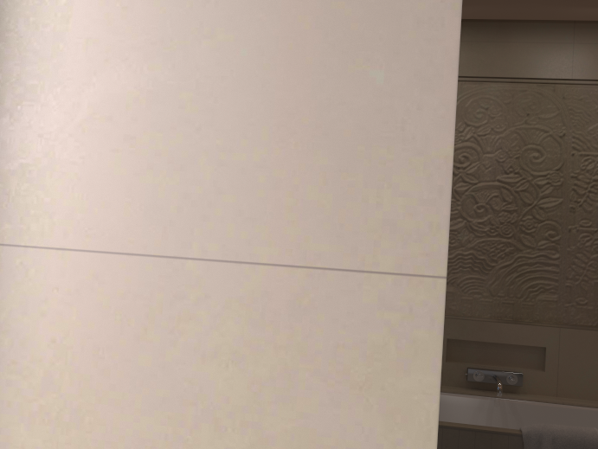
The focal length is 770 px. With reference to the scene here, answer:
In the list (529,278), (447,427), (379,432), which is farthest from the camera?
(529,278)

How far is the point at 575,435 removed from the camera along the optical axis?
306 cm

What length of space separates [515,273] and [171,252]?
379 cm

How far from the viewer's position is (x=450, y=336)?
4.19 m

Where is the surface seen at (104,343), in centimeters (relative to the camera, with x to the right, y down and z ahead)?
(-16, 10, 64)

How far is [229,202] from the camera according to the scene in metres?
0.63

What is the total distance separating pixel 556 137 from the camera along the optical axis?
165 inches

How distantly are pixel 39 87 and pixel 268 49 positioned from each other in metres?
0.21

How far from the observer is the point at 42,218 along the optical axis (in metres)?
0.65

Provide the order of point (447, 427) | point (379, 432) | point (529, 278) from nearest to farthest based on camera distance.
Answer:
point (379, 432) → point (447, 427) → point (529, 278)

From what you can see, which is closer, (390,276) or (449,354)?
(390,276)

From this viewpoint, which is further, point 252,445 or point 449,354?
point 449,354

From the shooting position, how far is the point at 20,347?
2.13 feet

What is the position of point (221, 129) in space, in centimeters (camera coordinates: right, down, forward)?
(-6, -8, 63)

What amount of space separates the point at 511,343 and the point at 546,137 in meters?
1.12

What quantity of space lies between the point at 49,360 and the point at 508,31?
13.2ft

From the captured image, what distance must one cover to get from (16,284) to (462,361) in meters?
3.80

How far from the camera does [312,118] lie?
625mm

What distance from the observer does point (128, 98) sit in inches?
25.5

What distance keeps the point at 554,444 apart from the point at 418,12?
2.78 m

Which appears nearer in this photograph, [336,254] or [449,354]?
[336,254]

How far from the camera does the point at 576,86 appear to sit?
4198 mm

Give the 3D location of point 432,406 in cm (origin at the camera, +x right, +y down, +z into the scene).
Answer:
(10, 14, 60)
